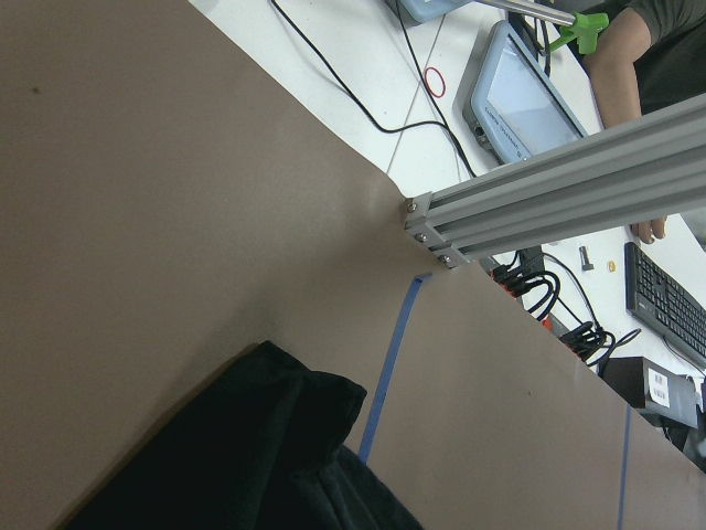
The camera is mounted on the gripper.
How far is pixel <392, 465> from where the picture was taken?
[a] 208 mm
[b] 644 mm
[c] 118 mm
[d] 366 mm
d
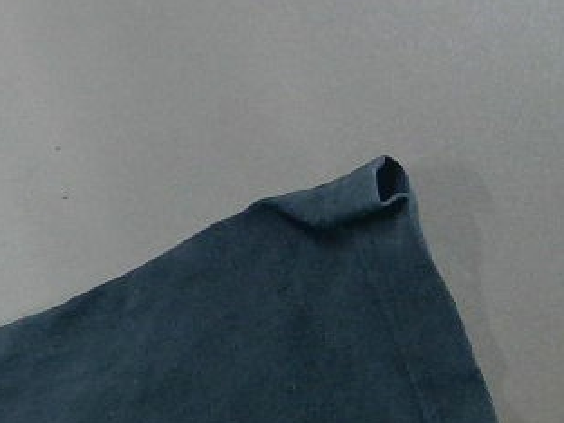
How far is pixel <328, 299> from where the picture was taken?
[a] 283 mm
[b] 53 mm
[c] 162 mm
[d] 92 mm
a
